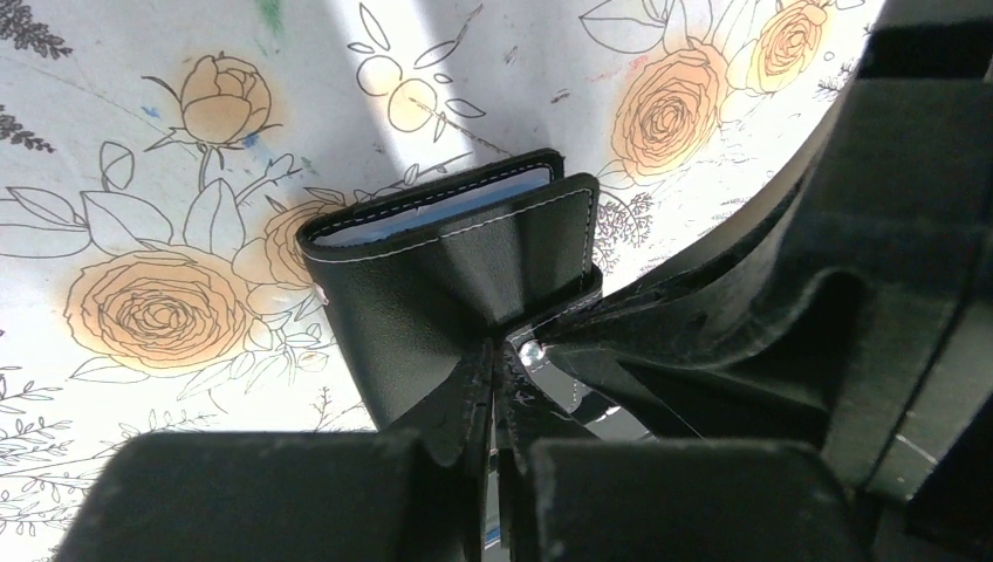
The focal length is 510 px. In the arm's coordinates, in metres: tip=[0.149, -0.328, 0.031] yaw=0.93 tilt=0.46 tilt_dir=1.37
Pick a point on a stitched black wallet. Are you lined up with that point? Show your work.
Stitched black wallet: pixel (450, 260)
Going straight down, the gripper lands at: (466, 307)
Gap right in the picture: about -0.010 m
Gap up in the picture: about 0.034 m
Picture right, in the arm's axes = (cos(yaw), sin(yaw)) = (cos(0.93), sin(0.93)) = (0.598, 0.802)
Picture up, in the arm's axes = (-sin(yaw), cos(yaw)) = (-0.802, 0.598)
Move = gap right * picture right + gap up * picture up = -0.010 * (0.598, 0.802) + 0.034 * (-0.802, 0.598) = (-0.033, 0.012) m
Goal = tip + move = (0.149, -0.328) + (-0.033, 0.012) = (0.116, -0.316) m
Distance to move = sqrt((-0.033)^2 + 0.012^2) = 0.035 m
Lined up (within 0.02 m)? 0.035 >= 0.02, so no
